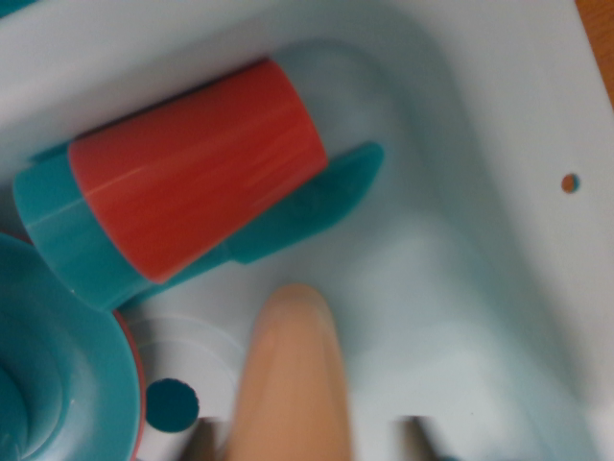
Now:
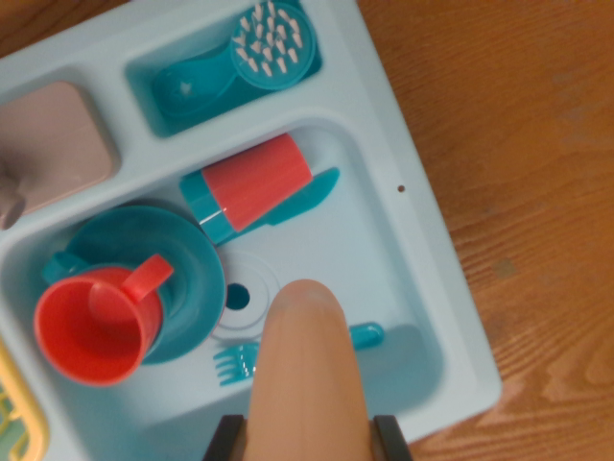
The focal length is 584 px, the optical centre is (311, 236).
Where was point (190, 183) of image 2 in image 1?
[40, 176]
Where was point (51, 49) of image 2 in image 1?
out of view
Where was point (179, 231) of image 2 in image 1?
[38, 280]
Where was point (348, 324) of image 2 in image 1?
[397, 457]
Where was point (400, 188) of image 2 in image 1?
[568, 183]
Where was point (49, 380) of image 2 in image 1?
out of view
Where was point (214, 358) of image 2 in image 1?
out of view
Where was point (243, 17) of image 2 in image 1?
out of view
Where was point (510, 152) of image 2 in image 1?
out of view
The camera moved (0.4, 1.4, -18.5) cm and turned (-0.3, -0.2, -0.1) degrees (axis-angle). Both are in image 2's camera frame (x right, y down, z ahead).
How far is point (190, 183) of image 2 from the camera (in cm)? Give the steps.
Same point in image 1: (40, 176)
Lens distortion: small
With the camera's turn undone = (40, 176) rotated by (0.3, 0.2, 0.1) degrees = (42, 173)
Shift in x = 42 - 190 = -148 px
Pixels from centre = 42 - 311 = -269 px
Depth = (focal length × move right - pixels from centre × move ahead) / shift = (584 × 0.4 - (-269) × (-18.5)) / (-148) = (233.6 - 4976.5) / (-148) = -4742.9 / (-148) = 32.0 cm
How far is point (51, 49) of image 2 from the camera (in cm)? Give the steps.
Same point in image 1: out of view, so can't triangulate
Depth ≈ 27.9 cm
